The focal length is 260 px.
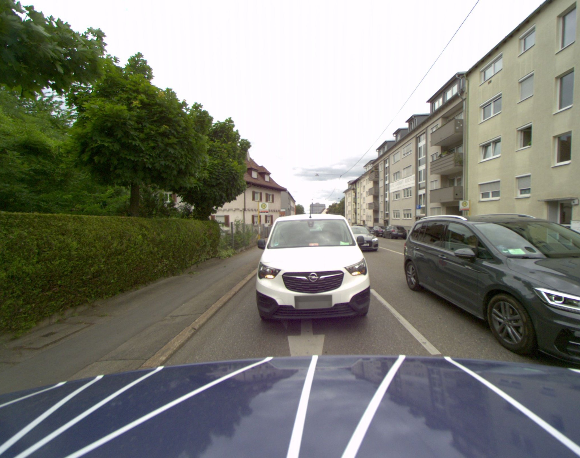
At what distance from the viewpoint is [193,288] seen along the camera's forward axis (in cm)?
683

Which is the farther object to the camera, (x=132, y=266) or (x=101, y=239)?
(x=132, y=266)

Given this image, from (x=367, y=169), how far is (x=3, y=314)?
58.8 m

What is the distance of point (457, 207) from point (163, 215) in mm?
23819

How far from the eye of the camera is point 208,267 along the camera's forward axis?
10.1 metres

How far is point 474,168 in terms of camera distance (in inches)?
731

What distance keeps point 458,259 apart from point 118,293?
6410mm

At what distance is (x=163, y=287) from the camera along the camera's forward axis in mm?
6943

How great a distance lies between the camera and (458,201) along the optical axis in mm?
20297

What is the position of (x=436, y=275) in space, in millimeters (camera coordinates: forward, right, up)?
(4238, 2565, -813)

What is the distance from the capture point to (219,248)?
36.8 feet

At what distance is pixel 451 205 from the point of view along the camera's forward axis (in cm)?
2180

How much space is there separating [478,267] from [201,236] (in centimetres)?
823

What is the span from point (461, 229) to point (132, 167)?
6314 millimetres

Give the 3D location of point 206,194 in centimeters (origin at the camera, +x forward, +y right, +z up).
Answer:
(969, -294, 124)

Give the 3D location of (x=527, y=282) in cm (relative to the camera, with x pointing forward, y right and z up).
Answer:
(264, 268, -60)

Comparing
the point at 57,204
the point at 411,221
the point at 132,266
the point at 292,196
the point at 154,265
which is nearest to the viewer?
the point at 132,266

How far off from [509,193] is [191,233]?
60.8 feet

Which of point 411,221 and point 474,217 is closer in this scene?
point 474,217

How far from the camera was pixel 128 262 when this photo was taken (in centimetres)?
559

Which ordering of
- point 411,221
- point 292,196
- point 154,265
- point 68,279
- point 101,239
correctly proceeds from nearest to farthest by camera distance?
1. point 68,279
2. point 101,239
3. point 154,265
4. point 411,221
5. point 292,196

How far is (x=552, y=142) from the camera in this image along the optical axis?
12.2m

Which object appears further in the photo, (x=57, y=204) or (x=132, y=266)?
(x=57, y=204)
